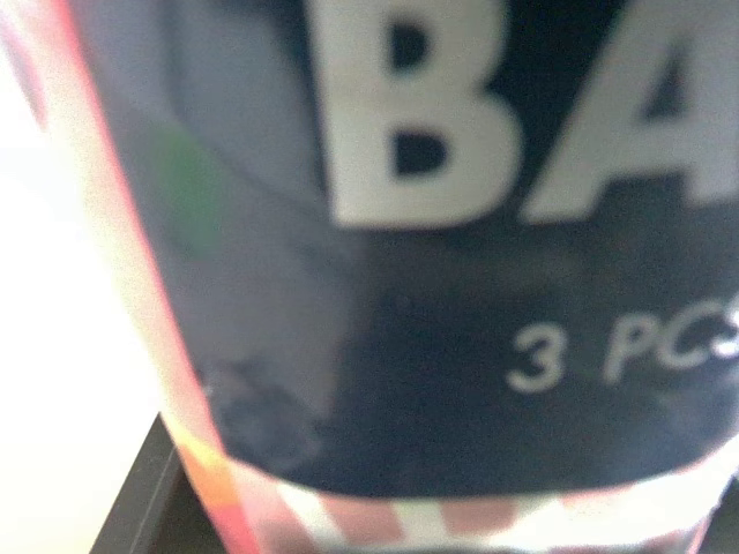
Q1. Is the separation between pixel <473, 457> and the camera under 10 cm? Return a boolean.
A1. true

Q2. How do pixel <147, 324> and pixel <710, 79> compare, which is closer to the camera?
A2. pixel <710, 79>

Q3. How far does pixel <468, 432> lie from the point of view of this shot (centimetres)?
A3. 6.8

